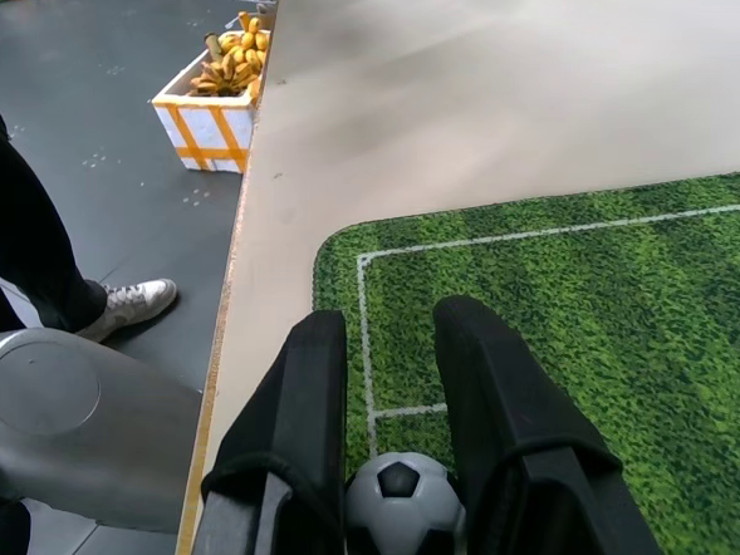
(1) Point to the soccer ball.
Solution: (405,531)
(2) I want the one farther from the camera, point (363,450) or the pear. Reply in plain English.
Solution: I can't tell, because I don't see any pear.
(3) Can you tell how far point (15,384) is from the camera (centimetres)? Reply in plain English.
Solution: Roughly 25.3 cm from the viewpoint.
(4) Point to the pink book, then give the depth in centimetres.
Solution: This image doesn't seem to have a pink book in it.
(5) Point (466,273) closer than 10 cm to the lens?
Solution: no
